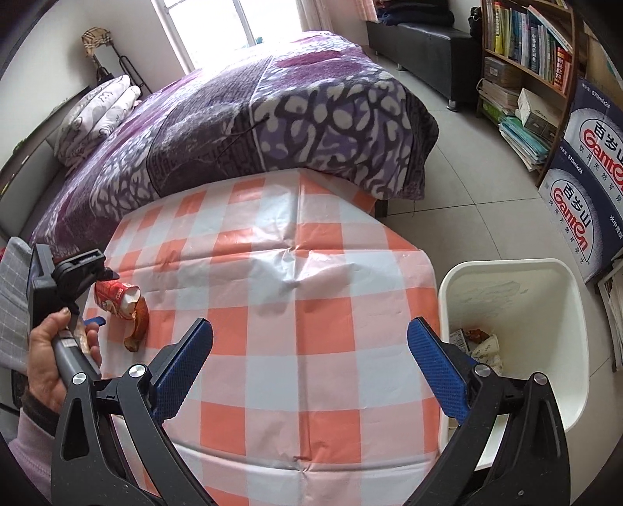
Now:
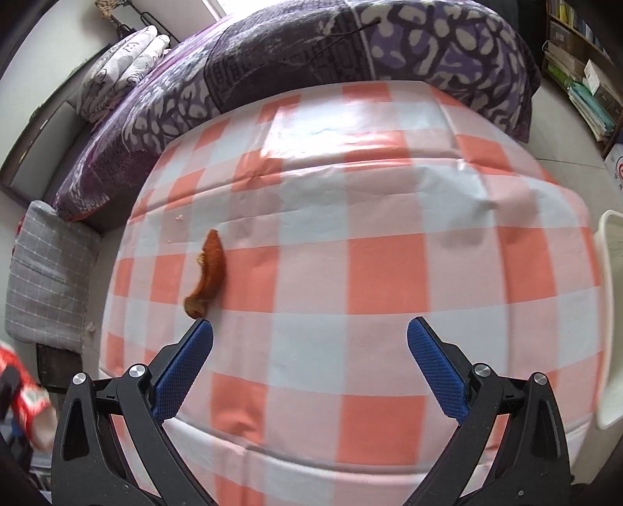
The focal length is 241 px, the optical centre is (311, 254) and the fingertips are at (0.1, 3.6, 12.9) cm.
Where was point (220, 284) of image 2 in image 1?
[145, 331]
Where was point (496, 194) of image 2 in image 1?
[303, 275]
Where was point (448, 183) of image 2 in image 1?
[268, 270]
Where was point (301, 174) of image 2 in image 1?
[189, 263]
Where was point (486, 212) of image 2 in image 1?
[290, 290]
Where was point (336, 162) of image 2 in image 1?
[208, 256]
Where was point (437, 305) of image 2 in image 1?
[250, 352]
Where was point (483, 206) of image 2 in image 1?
[289, 286]
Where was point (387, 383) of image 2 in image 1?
[223, 397]
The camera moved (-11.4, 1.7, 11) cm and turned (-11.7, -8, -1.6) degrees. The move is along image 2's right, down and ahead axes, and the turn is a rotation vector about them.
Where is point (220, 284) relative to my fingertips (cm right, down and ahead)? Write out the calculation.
Match in image 1: (145, 331)
Lens distortion: too large to triangulate
Estimated depth ≈ 20.2 cm
Right of the camera ≈ -8.1 cm
Down from the camera ≈ 2.7 cm
From the fingertips = (right, down, depth) − fingertips = (-8.1, 2.7, 20.2) − (0.1, 3.6, 12.9) = (-8.2, -0.9, 7.3) cm
Would the fingertips close on that exact spot? no
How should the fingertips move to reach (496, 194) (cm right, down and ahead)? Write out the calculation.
Match in image 1: (303, 275)
Lens distortion: too large to triangulate
Estimated depth ≈ 14.1 cm
Right of the camera ≈ 14.3 cm
Down from the camera ≈ -4.7 cm
From the fingertips = (right, down, depth) − fingertips = (14.3, -4.7, 14.1) − (0.1, 3.6, 12.9) = (14.2, -8.3, 1.2) cm
Would the fingertips close on that exact spot? no
